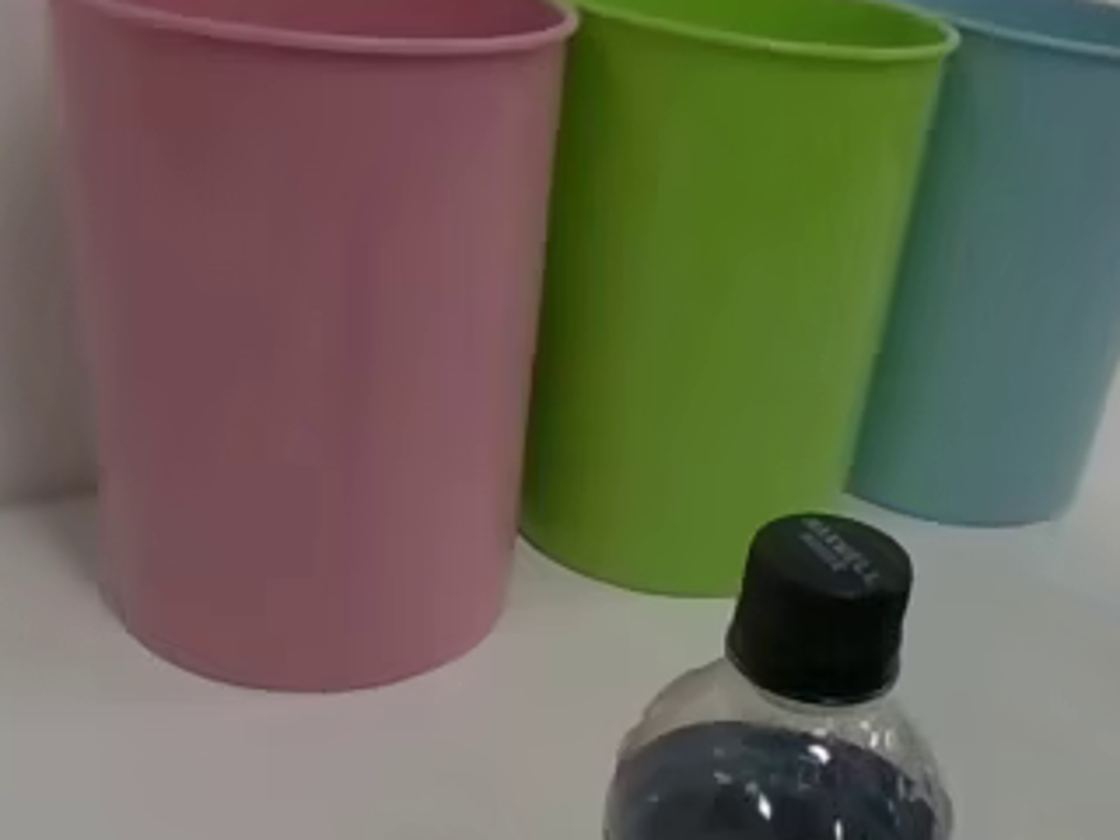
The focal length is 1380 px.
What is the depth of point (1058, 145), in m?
0.562
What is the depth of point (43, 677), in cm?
47.7
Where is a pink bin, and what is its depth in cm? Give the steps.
Location: (309, 253)
Edge pixels: (85, 315), (533, 315)
Size in pixels = 533 - 85 = 448 px
Physical size ≈ 14.4 cm
Depth = focal length * physical size / size in pixels = 1380 * 14.4 / 448 = 44.4 cm
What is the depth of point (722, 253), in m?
0.498
